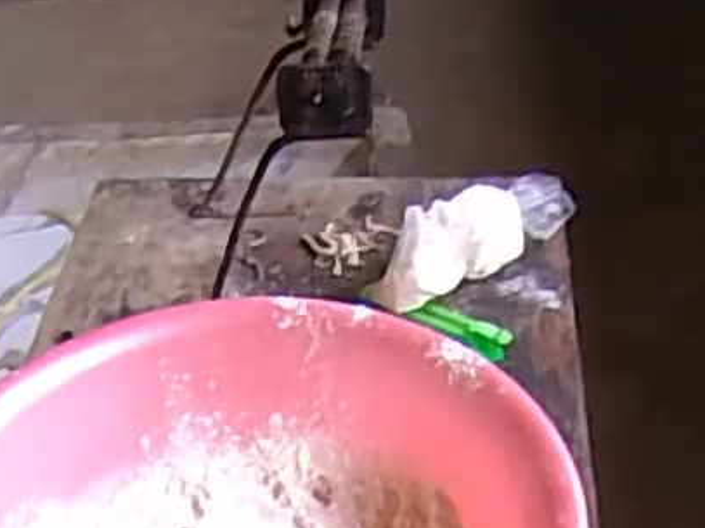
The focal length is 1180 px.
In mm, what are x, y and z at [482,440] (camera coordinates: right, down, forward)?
(85, 118, 796)

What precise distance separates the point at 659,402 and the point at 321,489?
138.6 cm

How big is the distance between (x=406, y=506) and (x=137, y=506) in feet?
0.653

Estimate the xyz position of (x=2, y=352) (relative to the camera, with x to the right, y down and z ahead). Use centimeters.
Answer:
(-69.7, 17.6, 228.3)

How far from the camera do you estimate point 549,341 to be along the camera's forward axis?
0.993 meters

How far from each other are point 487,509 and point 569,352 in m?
0.238

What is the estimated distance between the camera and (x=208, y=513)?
2.817 ft

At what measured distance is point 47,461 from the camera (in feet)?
2.759

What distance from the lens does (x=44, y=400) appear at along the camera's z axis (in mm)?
836

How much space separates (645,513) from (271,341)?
124.6 cm

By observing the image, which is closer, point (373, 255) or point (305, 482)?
point (305, 482)

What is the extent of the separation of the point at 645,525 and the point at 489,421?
124.7 centimetres

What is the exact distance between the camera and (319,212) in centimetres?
115.9

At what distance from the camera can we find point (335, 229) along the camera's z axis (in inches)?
44.51

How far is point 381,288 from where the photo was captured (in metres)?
1.006

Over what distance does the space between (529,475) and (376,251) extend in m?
0.391

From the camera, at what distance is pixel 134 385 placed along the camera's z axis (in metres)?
0.872

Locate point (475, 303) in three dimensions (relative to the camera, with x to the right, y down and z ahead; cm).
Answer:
(10.3, 3.4, 102.7)

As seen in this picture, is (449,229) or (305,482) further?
(449,229)

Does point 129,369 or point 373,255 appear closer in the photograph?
point 129,369

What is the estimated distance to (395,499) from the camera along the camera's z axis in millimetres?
848
